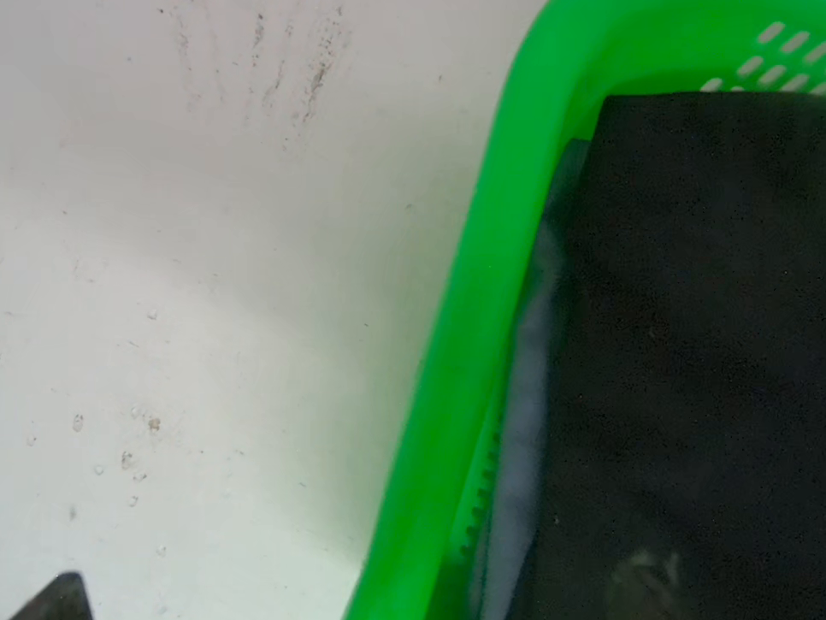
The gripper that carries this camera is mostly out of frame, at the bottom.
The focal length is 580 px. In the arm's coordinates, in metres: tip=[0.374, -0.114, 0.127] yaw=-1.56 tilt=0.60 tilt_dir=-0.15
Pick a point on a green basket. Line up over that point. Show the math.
Green basket: at (720, 1)
Going straight down, the gripper lands at: (325, 457)
Offset right in the picture ~ 0.099 m
Offset up in the picture ~ 0.122 m
Picture right, in the arm's axes = (cos(yaw), sin(yaw)) = (cos(-1.56), sin(-1.56)) = (0.011, -1.000)
Picture up, in the arm's axes = (-sin(yaw), cos(yaw)) = (1.000, 0.011)
Move = offset right * picture right + offset up * picture up = 0.099 * (0.011, -1.000) + 0.122 * (1.000, 0.011) = (0.123, -0.098) m
New position = tip + move = (0.374, -0.114) + (0.123, -0.098) = (0.497, -0.212) m
Length of the move = sqrt(0.123**2 + (-0.098)**2) = 0.157 m
Lined up before the move (within 0.02 m)? 0.157 >= 0.02, so no
